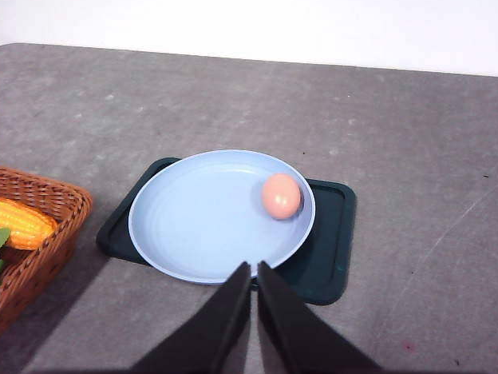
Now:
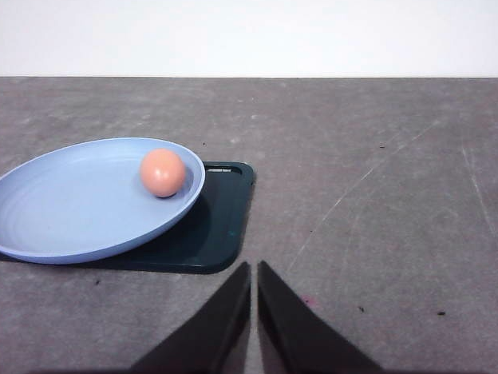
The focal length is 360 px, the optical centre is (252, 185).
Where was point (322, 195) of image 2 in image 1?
[423, 230]
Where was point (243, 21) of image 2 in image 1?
[347, 10]
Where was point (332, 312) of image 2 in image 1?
[431, 362]
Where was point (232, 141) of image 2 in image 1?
[331, 152]
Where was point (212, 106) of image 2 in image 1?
[309, 104]
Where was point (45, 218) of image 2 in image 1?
[179, 228]
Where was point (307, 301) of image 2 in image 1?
[408, 347]
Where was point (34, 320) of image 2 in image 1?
hidden
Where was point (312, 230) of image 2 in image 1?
[413, 271]
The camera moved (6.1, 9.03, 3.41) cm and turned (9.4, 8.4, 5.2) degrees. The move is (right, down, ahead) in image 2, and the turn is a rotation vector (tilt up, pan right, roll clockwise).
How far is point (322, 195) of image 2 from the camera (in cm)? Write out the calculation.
Match in image 1: (423, 230)
Lens distortion: small
Without the rotation = (423, 230) rotated by (-9.4, -8.4, -5.2) degrees = (372, 274)
Parallax in y = 274 - 195 = 79 px
Pixels from centre = 274 - 185 = 89 px
Depth = (focal length · move down - pixels from centre · move ahead) / parallax = (360 · 9.03 - 89 · 3.41) / 79 = (3250.8 - 303.49) / 79 = 2947.31 / 79 = 37.3 cm
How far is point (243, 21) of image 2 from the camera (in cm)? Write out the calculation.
Match in image 1: (347, 10)
Lens distortion: small
Without the rotation = (347, 10) rotated by (-9.4, -8.4, -5.2) degrees = (276, 77)
Parallax in y = 77 - 21 = 56 px
Pixels from centre = 77 - 185 = -108 px
Depth = (focal length · move down - pixels from centre · move ahead) / parallax = (360 · 9.03 - (-108) · 3.41) / 56 = (3250.8 - (-368.28)) / 56 = 3619.08 / 56 = 64.6 cm
